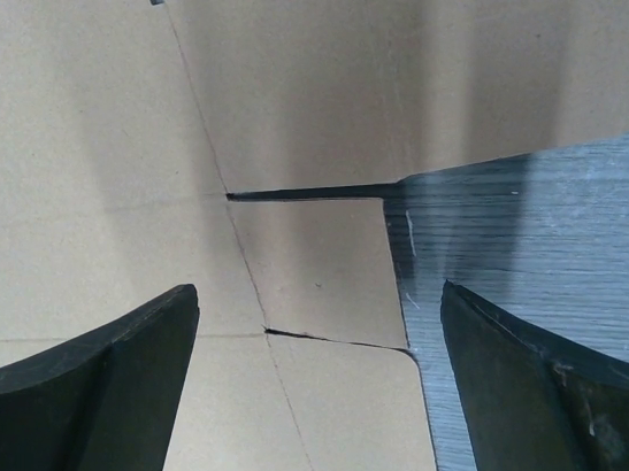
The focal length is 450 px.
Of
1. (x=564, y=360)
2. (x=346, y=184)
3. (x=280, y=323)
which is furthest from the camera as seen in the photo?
(x=280, y=323)

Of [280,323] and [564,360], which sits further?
[280,323]

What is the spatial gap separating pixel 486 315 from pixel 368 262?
53 millimetres

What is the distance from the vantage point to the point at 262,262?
16.7cm

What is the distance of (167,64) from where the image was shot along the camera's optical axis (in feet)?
0.463

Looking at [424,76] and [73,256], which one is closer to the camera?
[424,76]

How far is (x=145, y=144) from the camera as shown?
0.156 m

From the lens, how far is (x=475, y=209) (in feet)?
0.451

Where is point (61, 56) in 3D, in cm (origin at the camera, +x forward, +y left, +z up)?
(14.9, 8.3, 5.9)

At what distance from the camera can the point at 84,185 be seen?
0.171m

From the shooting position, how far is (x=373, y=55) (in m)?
0.125

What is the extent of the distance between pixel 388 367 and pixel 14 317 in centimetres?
18.2

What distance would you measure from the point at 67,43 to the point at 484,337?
0.505 ft

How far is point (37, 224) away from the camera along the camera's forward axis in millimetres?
187

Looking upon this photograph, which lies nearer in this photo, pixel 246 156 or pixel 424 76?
pixel 424 76

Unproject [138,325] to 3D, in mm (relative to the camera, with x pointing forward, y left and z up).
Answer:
(106, 41, -21)

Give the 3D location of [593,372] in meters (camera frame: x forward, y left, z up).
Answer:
(0.073, -0.046, -0.023)

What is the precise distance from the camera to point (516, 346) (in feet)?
0.297

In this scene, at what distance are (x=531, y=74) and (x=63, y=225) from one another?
176 millimetres

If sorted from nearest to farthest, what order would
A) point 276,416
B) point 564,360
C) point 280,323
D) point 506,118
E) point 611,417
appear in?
point 611,417, point 564,360, point 506,118, point 280,323, point 276,416

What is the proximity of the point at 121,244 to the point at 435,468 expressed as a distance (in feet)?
0.538

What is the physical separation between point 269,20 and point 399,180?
0.060 meters

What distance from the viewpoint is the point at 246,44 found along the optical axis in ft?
0.433
